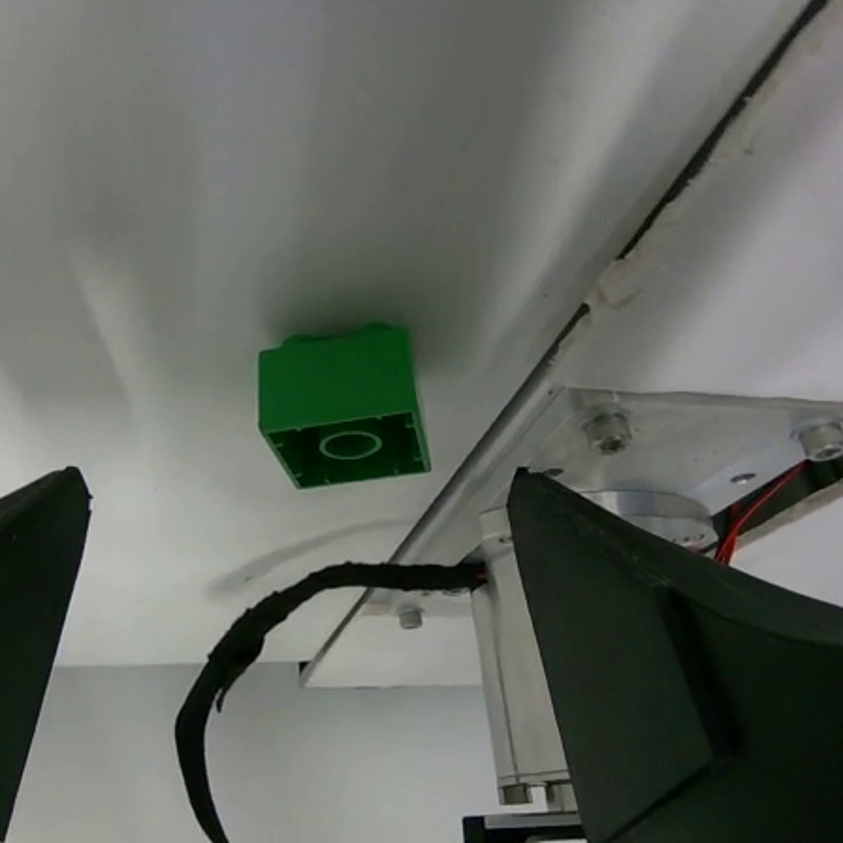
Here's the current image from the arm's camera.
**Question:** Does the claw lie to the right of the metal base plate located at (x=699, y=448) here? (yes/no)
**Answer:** No.

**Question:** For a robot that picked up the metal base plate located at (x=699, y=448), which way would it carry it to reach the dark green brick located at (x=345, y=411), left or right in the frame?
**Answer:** Left.

